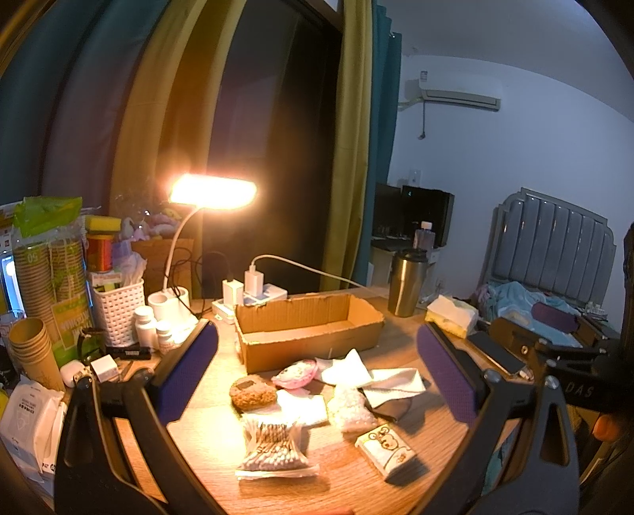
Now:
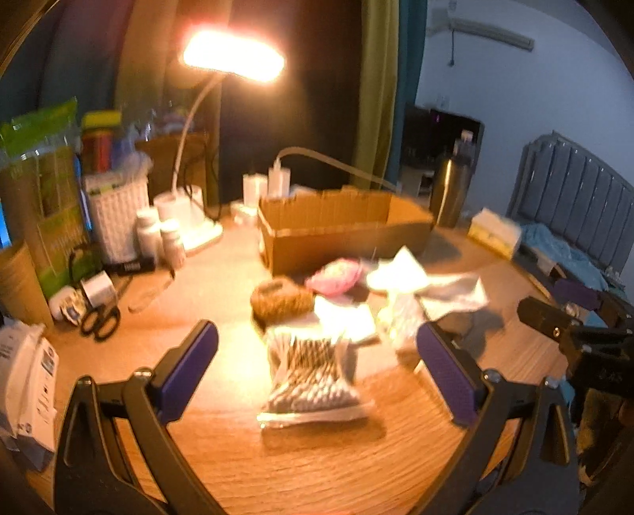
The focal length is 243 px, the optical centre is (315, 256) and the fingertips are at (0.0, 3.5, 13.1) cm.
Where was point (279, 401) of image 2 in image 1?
[250, 463]
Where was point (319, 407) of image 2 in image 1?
[279, 468]
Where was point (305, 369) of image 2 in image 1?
[268, 443]
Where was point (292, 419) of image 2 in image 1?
[259, 475]
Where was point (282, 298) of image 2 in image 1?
[252, 393]
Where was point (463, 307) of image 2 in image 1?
[401, 395]
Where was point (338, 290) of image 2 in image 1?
[296, 386]
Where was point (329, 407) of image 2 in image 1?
[285, 468]
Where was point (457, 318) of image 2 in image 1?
[394, 405]
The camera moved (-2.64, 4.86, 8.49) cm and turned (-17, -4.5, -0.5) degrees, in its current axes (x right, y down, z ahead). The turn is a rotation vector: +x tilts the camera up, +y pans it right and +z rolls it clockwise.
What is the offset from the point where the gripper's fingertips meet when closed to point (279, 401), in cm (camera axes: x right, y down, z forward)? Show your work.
In image 1: (250, 463)
Lens distortion: too large to triangulate
Estimated depth ≈ 15.4 cm
Right of the camera ≈ -2.6 cm
Down from the camera ≈ 10.7 cm
Offset = (right, down, depth) - fingertips = (-2.6, 10.7, 15.4) - (0.0, 3.5, 13.1) = (-2.6, 7.2, 2.3) cm
Is that point where the fingertips would close? no
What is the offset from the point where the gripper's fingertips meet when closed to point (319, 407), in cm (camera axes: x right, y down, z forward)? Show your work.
In image 1: (279, 468)
Lens distortion: too large to triangulate
Estimated depth ≈ 15.5 cm
Right of the camera ≈ 0.4 cm
Down from the camera ≈ 11.2 cm
Offset = (right, down, depth) - fingertips = (0.4, 11.2, 15.5) - (0.0, 3.5, 13.1) = (0.4, 7.7, 2.4) cm
Is that point where the fingertips would close? no
